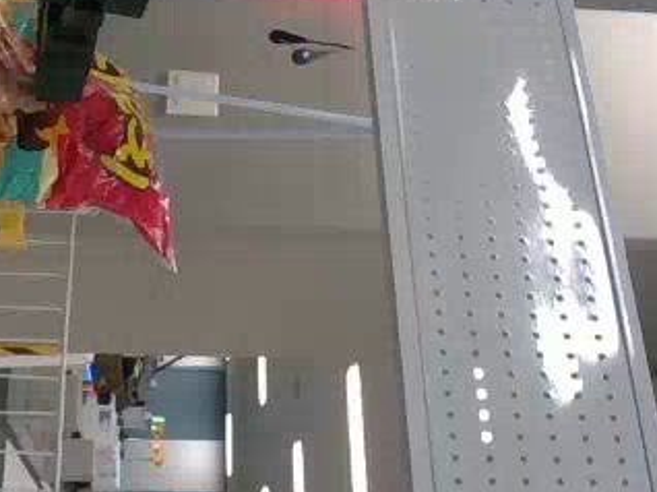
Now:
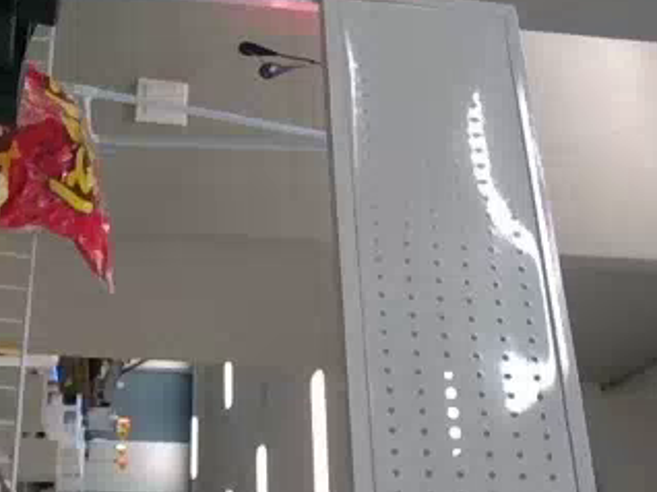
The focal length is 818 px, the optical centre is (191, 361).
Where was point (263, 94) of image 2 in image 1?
[297, 80]
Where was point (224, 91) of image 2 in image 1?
[257, 82]
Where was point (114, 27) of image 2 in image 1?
[142, 20]
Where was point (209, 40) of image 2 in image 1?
[238, 30]
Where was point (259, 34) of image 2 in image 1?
[290, 22]
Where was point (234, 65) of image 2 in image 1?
[265, 53]
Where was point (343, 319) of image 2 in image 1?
[395, 300]
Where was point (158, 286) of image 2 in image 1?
[192, 280]
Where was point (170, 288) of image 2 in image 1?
[204, 282]
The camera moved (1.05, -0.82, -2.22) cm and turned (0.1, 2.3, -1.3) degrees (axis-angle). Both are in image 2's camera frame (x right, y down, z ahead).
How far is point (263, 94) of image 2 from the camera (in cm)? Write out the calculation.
Match in image 1: (297, 80)
Lens distortion: small
With the camera's turn undone = (297, 80) rotated by (-0.1, -2.3, 1.3) degrees = (270, 85)
Shift in y = 85 − 94 = -9 px, too small to triangulate
Estimated depth ≈ 195.4 cm
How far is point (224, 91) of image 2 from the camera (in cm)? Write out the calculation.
Match in image 1: (257, 82)
Lens distortion: small
With the camera's turn undone = (257, 82) rotated by (-0.1, -2.3, 1.3) degrees = (230, 86)
Shift in x = 230 − 224 = 6 px, too small to triangulate
Estimated depth ≈ 194.2 cm
